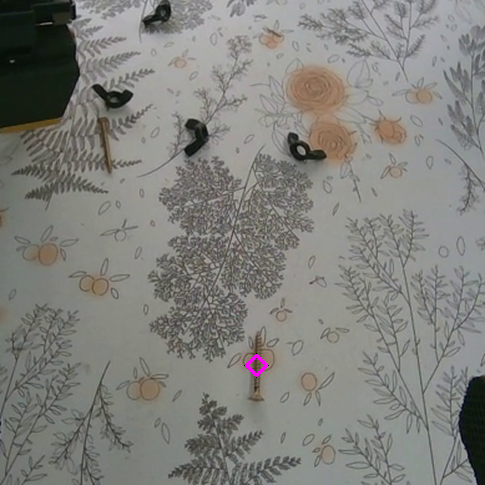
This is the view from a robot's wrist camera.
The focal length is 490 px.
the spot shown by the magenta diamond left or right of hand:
right
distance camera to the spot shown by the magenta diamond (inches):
9.7
